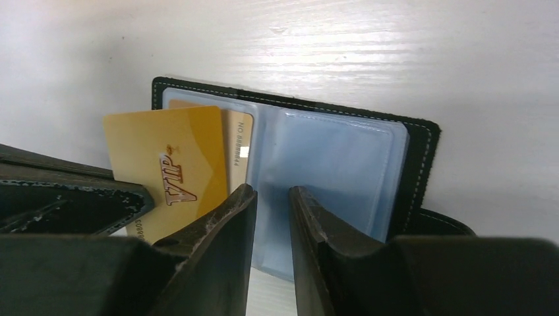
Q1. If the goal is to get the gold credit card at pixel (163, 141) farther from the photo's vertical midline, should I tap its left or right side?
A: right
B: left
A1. A: right

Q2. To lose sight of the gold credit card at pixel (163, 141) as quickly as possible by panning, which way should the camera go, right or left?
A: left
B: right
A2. B: right

